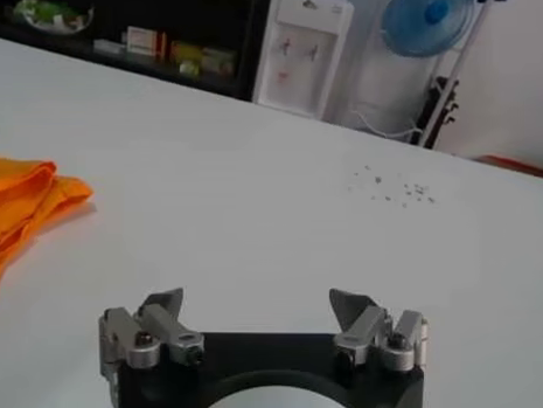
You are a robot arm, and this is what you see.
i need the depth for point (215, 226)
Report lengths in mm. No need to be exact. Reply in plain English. The depth is 376 millimeters.
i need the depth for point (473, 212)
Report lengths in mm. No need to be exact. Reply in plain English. The depth is 511 millimeters.
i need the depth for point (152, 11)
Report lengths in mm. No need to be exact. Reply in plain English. The depth is 1762 millimeters.
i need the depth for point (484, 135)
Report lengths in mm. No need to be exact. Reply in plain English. The depth is 1898 millimeters.
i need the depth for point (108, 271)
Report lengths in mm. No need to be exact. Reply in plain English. The depth is 300 millimeters.
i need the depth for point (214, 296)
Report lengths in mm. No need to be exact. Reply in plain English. The depth is 305 millimeters.
